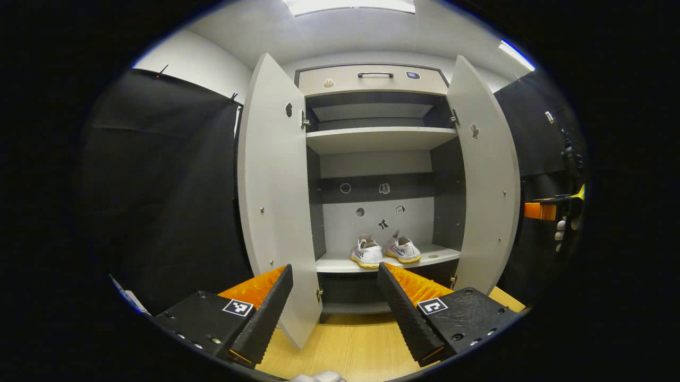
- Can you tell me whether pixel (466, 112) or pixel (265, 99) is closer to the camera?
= pixel (265, 99)
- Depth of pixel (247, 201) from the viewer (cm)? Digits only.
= 20.3
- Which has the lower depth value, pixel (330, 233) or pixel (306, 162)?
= pixel (306, 162)
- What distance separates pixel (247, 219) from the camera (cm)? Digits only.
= 20.2
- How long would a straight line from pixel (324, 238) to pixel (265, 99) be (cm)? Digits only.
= 62.5
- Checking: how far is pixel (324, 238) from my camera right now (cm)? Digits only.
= 70.5
